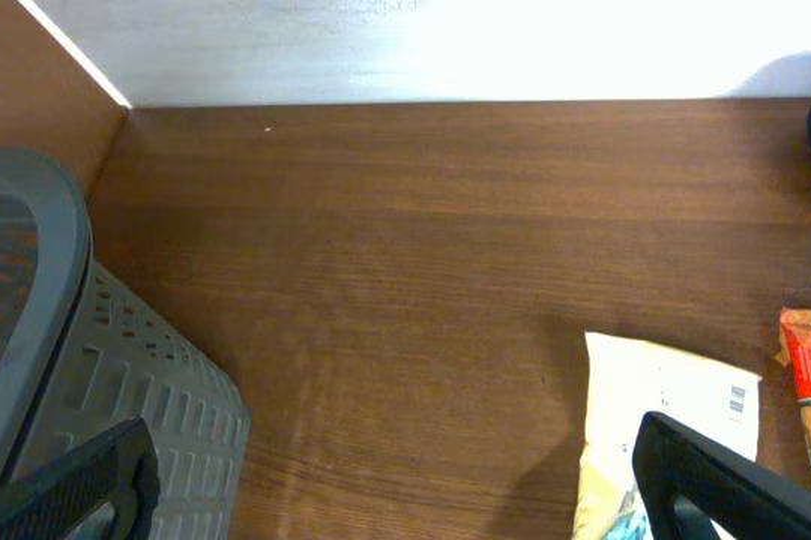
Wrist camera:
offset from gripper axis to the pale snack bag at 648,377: right by 181 mm and down by 151 mm
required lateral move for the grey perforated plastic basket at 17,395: left
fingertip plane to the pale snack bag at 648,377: 211 mm
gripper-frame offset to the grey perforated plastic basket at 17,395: left by 123 mm, down by 33 mm and forward by 52 mm
